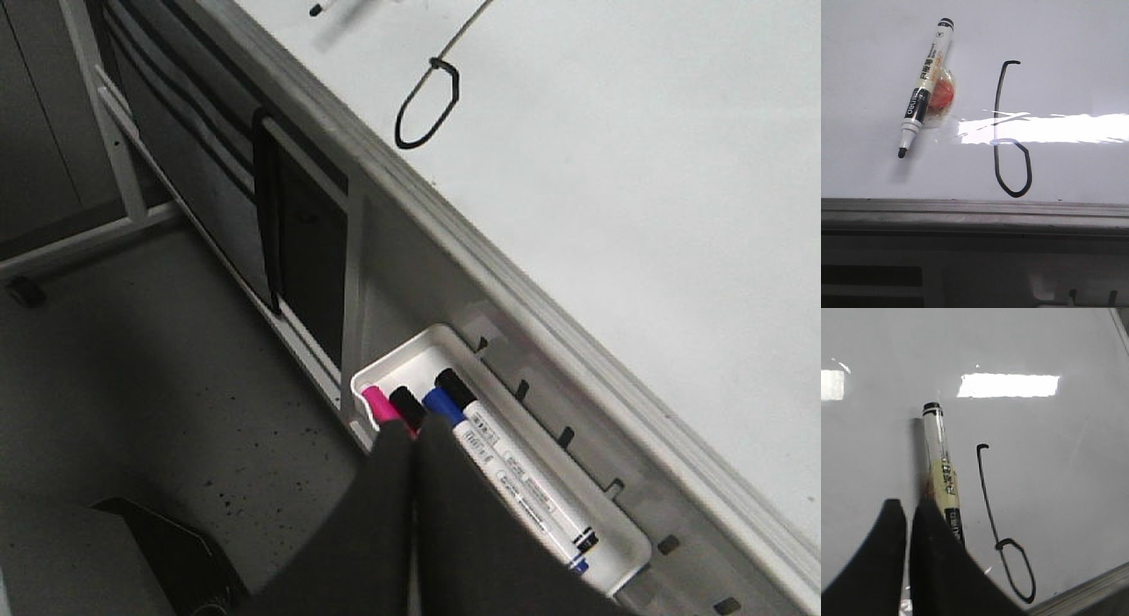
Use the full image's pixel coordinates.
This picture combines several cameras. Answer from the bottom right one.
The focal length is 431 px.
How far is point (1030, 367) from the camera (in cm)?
44.3
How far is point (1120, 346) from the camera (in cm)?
60.4
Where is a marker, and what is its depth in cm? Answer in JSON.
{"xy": [939, 459], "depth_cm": 30.6}
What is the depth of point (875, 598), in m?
0.070
